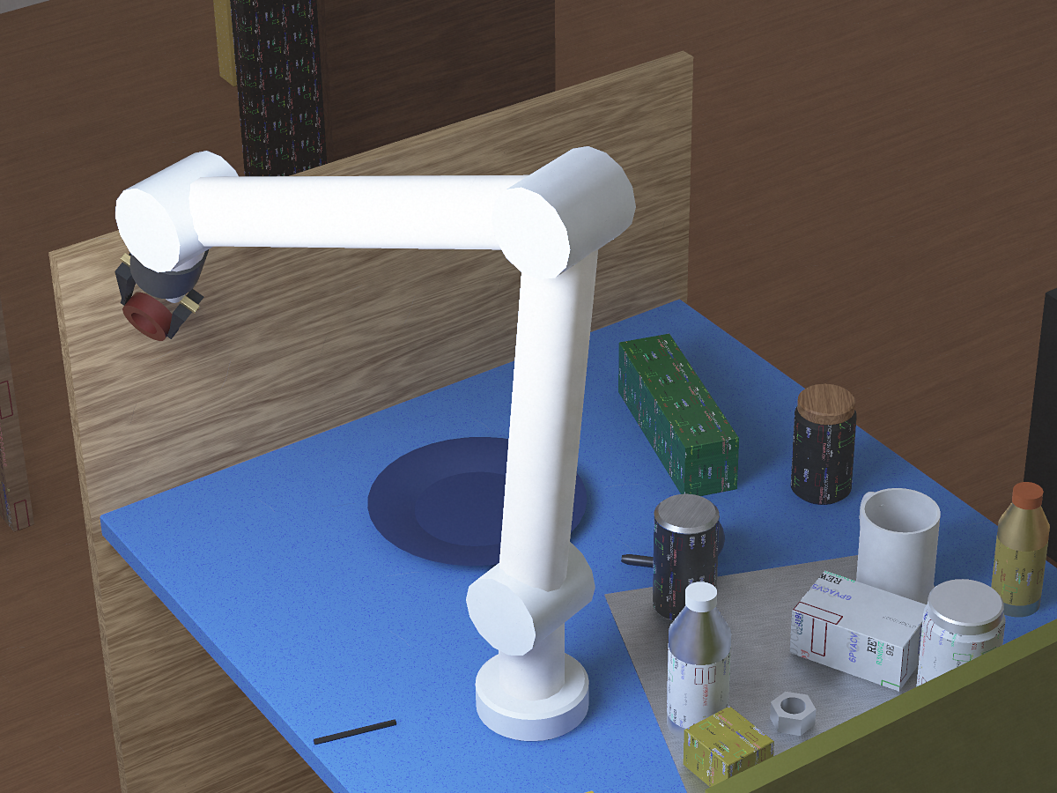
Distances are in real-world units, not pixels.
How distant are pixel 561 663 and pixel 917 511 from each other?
42.8 cm

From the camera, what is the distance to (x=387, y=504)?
2778 mm

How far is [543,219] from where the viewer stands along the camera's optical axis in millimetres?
2127

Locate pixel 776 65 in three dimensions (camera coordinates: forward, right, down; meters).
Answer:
(5.471, 0.533, -0.711)

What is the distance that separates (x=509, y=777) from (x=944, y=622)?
0.439m

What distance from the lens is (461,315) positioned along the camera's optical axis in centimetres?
295.7

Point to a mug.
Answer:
(898, 542)

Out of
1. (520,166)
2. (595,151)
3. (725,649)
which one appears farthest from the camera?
(520,166)

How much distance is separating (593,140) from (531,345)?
766 millimetres

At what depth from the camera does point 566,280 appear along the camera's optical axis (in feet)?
7.146

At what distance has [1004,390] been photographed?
4410mm

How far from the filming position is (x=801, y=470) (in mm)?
2770

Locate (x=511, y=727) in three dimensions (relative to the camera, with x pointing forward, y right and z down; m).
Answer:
(2.460, -0.017, 0.320)

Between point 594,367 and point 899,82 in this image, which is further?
point 899,82

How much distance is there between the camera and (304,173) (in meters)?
2.751

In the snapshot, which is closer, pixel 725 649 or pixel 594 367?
pixel 725 649

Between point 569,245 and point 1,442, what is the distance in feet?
6.824

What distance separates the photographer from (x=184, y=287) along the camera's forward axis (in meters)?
2.479
